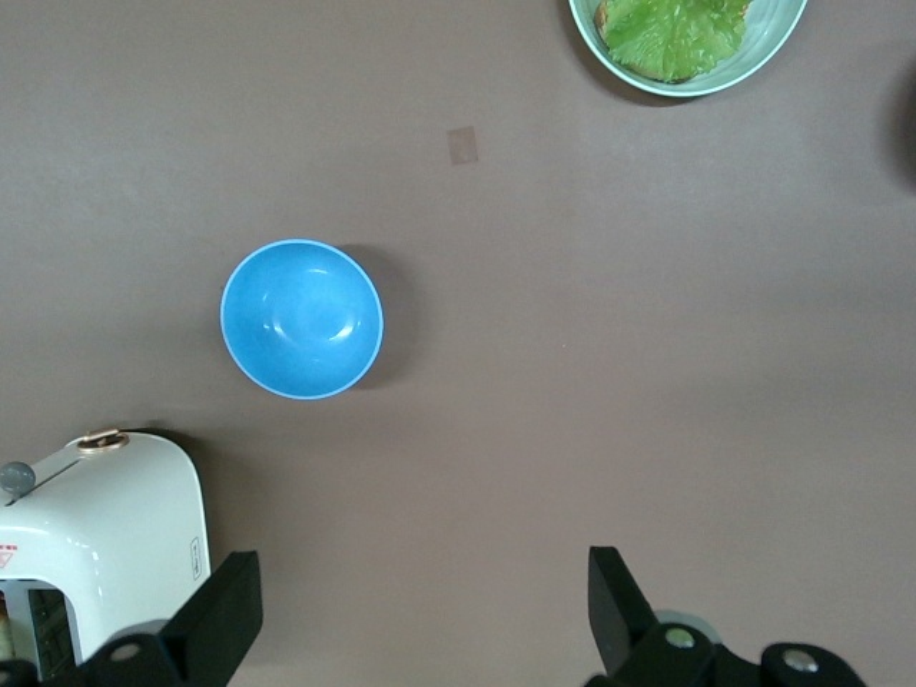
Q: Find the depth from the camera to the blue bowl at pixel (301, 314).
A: 50.2 cm
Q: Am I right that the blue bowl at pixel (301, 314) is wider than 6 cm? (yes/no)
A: Yes
